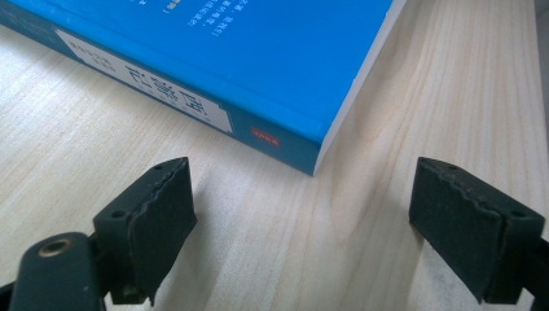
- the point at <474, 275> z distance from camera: 7 cm
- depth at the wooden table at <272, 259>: 9 cm
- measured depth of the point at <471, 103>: 13 cm
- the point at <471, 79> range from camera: 13 cm
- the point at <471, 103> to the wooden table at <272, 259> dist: 11 cm
